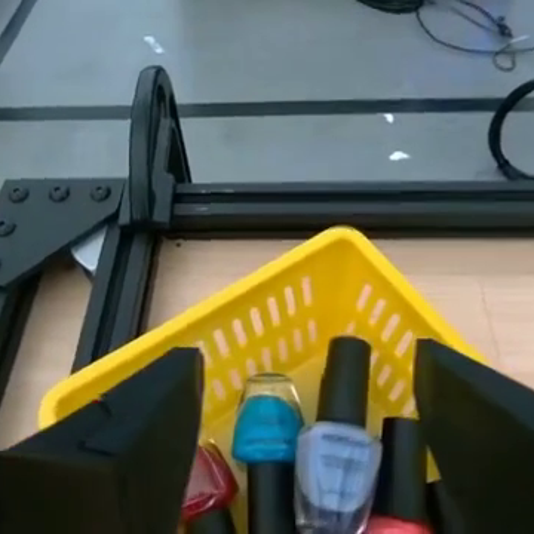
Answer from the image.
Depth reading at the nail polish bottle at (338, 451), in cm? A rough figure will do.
The camera's distance to the nail polish bottle at (338, 451) comes out to 14 centimetres.
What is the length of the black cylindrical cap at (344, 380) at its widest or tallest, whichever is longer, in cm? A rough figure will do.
A ruler laid along the black cylindrical cap at (344, 380) would read about 3 centimetres.
